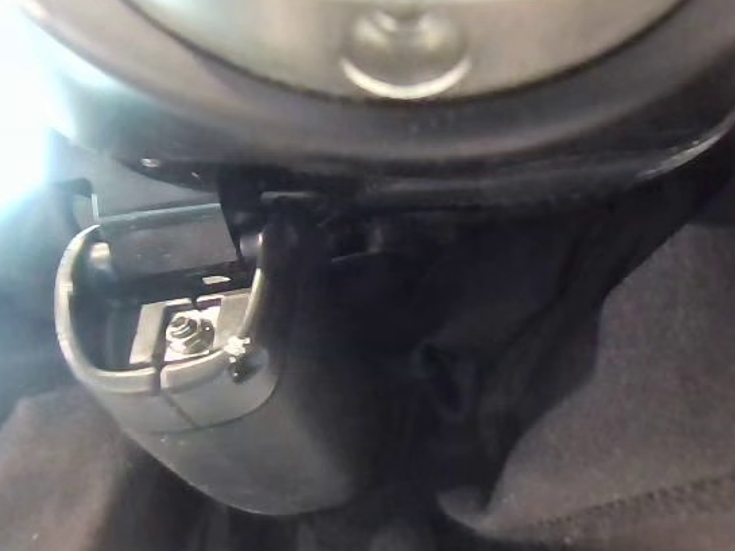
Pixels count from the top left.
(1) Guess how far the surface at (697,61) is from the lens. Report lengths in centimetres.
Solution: Looks like 2.8 cm.
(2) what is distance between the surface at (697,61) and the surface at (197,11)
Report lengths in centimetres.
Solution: Around 3.3 cm.
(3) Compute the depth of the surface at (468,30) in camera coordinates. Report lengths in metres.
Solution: It's 0.026 m away.
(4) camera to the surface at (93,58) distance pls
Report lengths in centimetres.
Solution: About 2.6 cm.
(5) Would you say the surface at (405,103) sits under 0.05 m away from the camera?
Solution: Yes
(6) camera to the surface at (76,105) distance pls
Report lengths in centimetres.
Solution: Around 3.0 cm.
